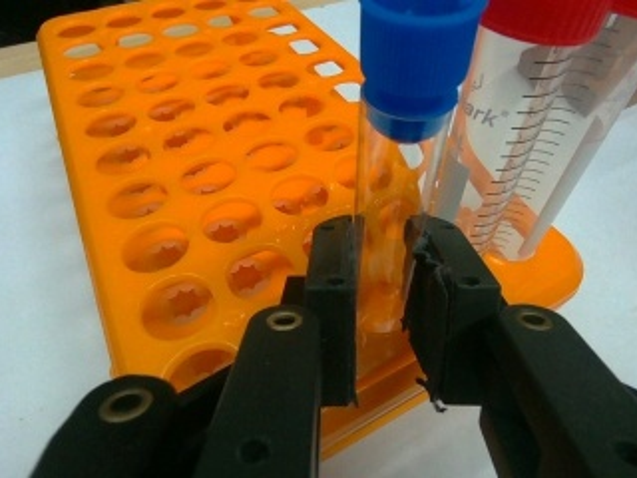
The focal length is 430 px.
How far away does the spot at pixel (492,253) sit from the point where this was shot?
I'd say 0.114 meters.
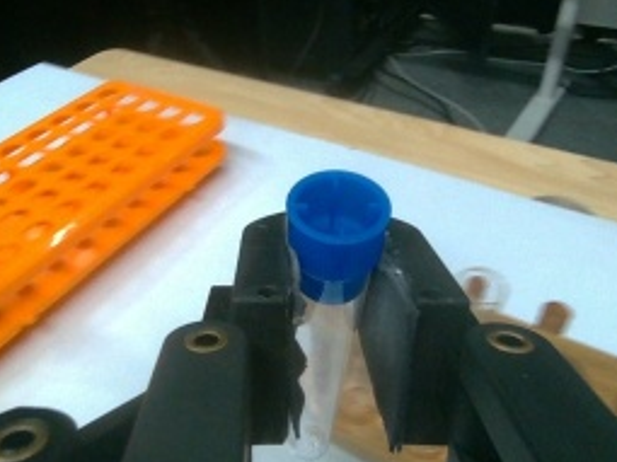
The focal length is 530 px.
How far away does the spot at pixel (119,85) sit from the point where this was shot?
I'd say 0.411 meters.
